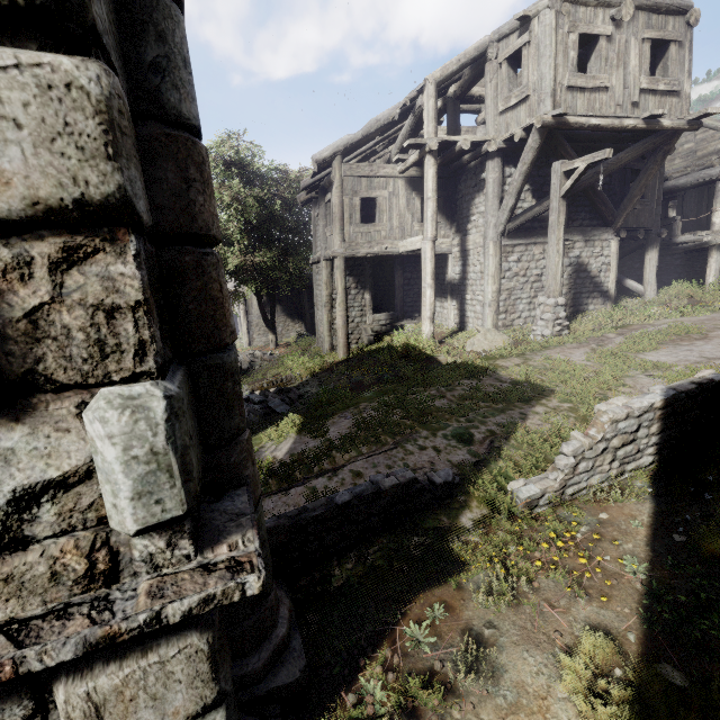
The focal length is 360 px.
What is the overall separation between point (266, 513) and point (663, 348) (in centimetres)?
852

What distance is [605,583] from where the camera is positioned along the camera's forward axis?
10.3ft

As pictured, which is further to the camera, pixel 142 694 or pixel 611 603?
pixel 611 603

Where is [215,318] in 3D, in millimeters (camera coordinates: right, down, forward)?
(-896, -255, 2232)

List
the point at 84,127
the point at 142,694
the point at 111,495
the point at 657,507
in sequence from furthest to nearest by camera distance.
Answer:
1. the point at 657,507
2. the point at 142,694
3. the point at 111,495
4. the point at 84,127

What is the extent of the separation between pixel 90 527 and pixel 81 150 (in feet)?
4.99

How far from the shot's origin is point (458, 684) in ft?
8.93

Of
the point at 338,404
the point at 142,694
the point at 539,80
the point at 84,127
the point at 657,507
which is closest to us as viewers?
the point at 84,127

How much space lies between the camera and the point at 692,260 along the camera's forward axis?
1642 cm

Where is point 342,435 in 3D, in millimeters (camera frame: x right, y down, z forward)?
(-307, 1339, 6348)

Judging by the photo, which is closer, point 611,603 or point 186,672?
point 186,672

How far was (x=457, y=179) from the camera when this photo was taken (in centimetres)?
1366

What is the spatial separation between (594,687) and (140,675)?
9.62 feet

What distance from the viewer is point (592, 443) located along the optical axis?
4008 mm

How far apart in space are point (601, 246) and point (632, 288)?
3.42 meters

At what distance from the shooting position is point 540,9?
916 centimetres

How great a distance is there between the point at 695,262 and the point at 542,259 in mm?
9622

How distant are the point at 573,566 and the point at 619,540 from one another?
1.96 feet

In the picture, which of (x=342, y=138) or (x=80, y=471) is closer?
(x=80, y=471)

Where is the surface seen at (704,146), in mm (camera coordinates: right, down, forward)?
(15011, -9281, 15672)

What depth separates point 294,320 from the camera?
104ft

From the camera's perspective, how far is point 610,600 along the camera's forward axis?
3.09m

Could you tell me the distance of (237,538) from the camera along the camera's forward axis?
192 cm
